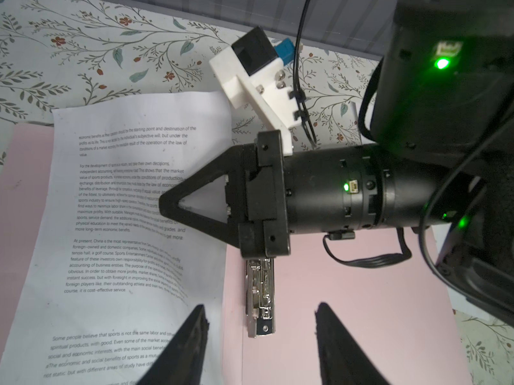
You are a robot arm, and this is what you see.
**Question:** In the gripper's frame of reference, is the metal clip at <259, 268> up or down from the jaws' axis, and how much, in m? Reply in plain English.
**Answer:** Go 0.093 meters down.

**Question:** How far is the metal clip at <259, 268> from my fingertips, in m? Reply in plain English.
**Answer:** Looks like 0.153 meters.

